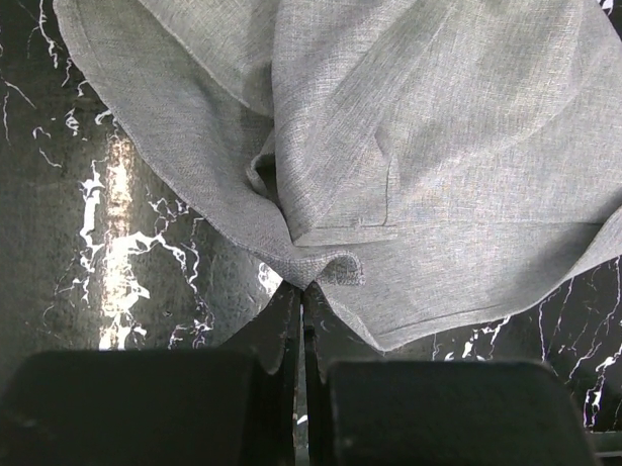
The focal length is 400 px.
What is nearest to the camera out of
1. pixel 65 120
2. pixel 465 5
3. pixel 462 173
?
pixel 65 120

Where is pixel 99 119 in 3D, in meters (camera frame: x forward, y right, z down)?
(0.218, -0.118, -0.063)

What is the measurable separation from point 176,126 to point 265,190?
0.059m

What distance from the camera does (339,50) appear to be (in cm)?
20.5

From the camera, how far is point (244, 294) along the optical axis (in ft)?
0.861

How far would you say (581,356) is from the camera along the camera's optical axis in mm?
356

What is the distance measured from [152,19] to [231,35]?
40mm

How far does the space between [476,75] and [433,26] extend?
56 millimetres

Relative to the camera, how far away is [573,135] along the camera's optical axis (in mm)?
293

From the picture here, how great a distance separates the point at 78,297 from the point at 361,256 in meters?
0.180

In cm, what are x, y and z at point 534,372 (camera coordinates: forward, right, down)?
(3.3, 1.9, 1.2)

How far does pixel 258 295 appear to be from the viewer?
0.870 ft

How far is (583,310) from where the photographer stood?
34.4cm

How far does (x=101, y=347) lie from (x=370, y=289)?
7.06 inches

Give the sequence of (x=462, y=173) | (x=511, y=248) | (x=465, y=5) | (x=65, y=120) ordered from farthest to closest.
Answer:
1. (x=511, y=248)
2. (x=462, y=173)
3. (x=465, y=5)
4. (x=65, y=120)

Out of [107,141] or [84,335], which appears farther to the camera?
[84,335]

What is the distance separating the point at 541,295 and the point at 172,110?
29.5 cm

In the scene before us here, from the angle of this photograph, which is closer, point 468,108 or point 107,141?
point 107,141

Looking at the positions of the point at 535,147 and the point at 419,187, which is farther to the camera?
the point at 535,147

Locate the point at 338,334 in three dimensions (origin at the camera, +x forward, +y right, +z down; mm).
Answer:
(95, 7, 24)

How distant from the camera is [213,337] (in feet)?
0.866

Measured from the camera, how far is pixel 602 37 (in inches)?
10.61

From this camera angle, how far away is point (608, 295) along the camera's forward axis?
0.348m
